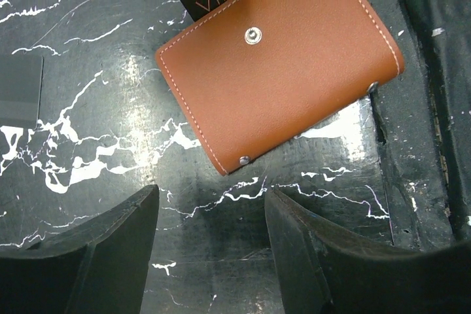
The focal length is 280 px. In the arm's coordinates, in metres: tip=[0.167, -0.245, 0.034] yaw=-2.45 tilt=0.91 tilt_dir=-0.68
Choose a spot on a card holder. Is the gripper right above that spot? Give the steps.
Card holder: at (274, 61)
Going straight down, the gripper lands at: (219, 189)
Error right in the image: about 0.033 m
Error up in the image: about 0.067 m
Image right, in the arm's axes = (cos(yaw), sin(yaw)) = (cos(-2.45), sin(-2.45)) = (-0.770, -0.638)
Image up, in the arm's axes = (-sin(yaw), cos(yaw)) = (0.638, -0.770)
Move = error right * image right + error up * image up = 0.033 * (-0.770, -0.638) + 0.067 * (0.638, -0.770) = (0.017, -0.073) m
Target = tip + move = (0.167, -0.245) + (0.017, -0.073) = (0.184, -0.318) m
Distance to move = sqrt(0.017^2 + (-0.073)^2) = 0.075 m
Lined up (within 0.02 m)? 0.075 >= 0.02, so no
